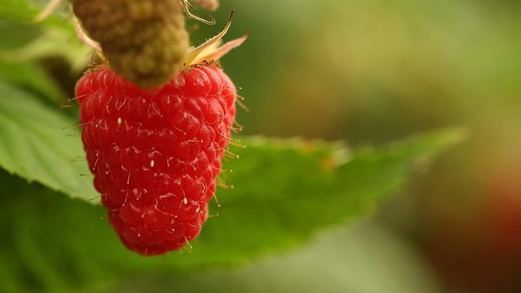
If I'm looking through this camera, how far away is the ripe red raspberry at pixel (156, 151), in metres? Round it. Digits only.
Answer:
0.13
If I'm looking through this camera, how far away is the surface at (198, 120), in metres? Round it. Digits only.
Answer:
0.13
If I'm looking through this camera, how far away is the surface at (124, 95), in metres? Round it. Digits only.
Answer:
0.13
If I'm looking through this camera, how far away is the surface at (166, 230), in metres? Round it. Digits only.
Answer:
0.13
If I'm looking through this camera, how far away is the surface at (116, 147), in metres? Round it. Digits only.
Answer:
0.13
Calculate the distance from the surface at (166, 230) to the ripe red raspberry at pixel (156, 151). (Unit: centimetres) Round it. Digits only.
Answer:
1
